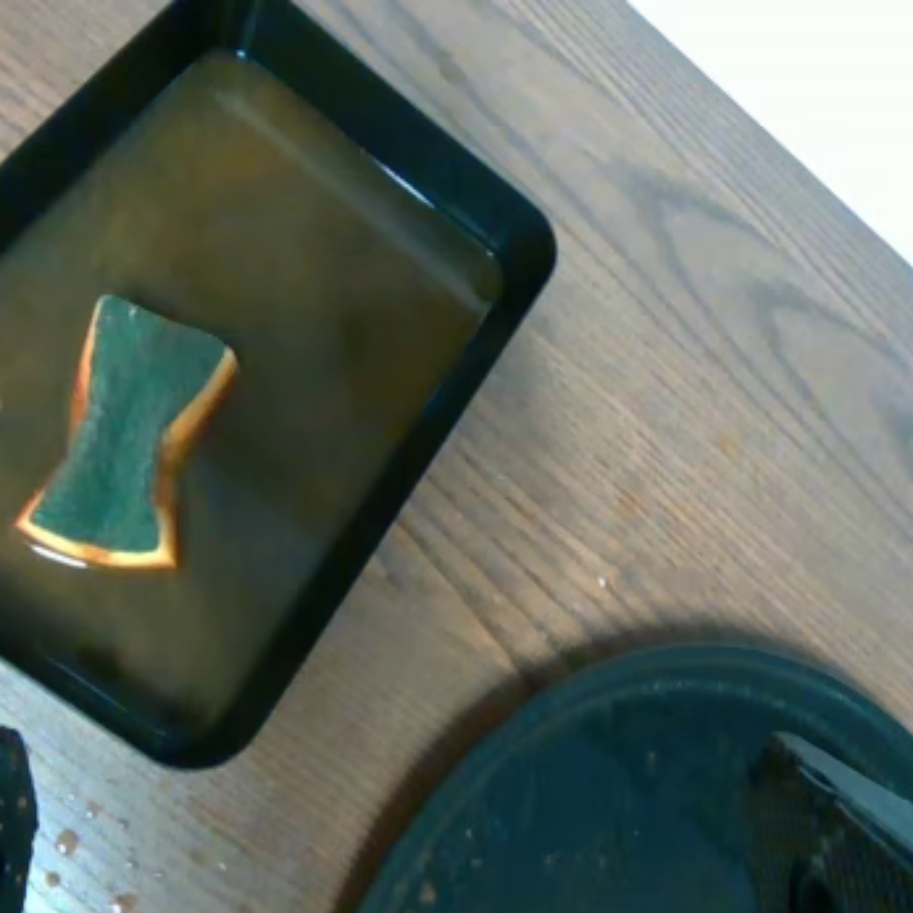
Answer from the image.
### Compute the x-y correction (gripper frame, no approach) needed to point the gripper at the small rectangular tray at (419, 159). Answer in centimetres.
It's 1.3 centimetres right and 3.2 centimetres up.

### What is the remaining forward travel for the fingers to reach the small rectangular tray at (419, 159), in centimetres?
About 32.7 centimetres along the axis.

